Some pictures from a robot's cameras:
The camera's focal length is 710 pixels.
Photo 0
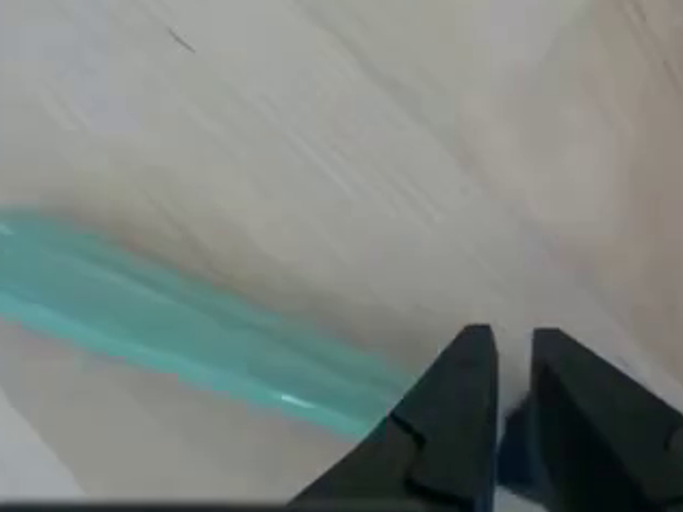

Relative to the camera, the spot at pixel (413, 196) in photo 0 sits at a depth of 12.8 centimeters.
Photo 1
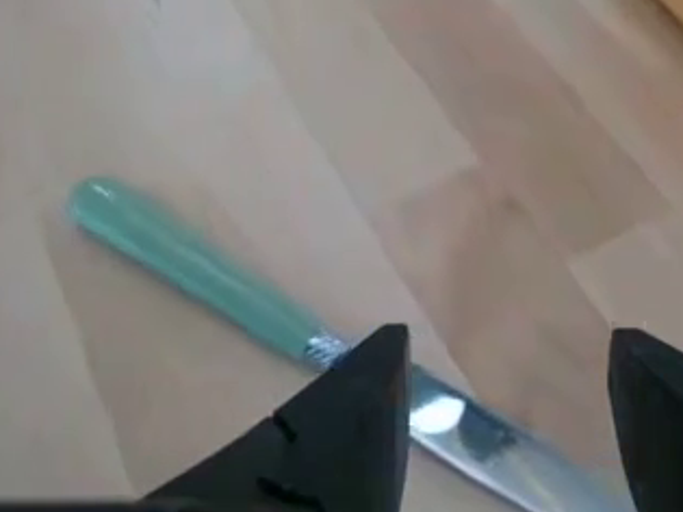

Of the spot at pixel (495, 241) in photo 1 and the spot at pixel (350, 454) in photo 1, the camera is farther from the spot at pixel (495, 241) in photo 1.
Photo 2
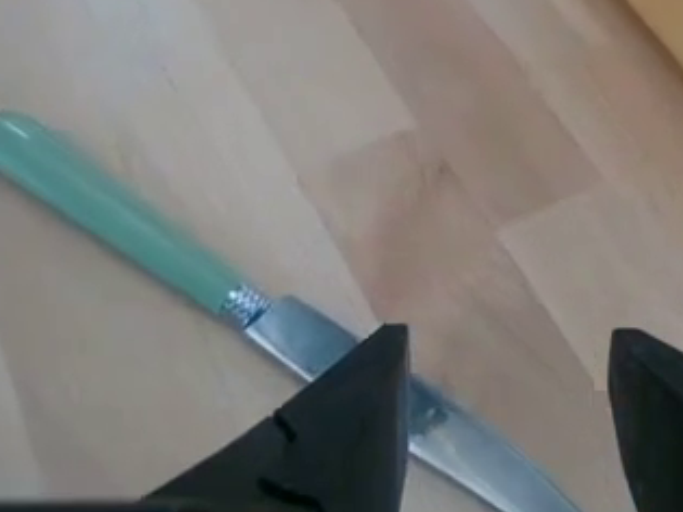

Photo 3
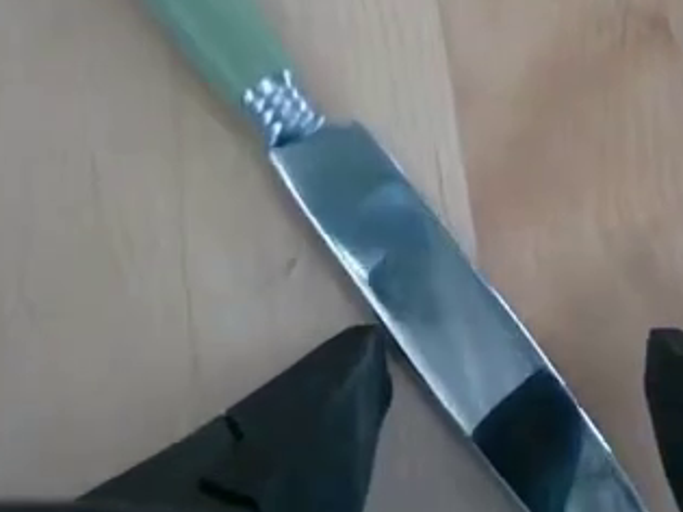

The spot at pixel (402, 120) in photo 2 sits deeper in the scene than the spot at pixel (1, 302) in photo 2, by 3.4 centimeters.
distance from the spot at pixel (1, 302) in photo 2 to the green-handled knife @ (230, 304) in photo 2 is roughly 6.2 centimeters
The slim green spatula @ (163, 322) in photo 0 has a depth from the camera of 13.5 centimeters.
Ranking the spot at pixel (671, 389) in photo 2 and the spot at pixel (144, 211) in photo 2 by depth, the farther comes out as the spot at pixel (144, 211) in photo 2.
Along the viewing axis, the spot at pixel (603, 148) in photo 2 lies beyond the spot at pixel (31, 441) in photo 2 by 4.8 centimeters.
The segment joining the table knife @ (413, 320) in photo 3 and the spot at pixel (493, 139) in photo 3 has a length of 3.2 centimeters.
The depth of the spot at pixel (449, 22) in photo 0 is 12.8 centimeters.
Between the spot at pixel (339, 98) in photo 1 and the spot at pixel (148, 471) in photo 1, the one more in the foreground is the spot at pixel (148, 471) in photo 1.
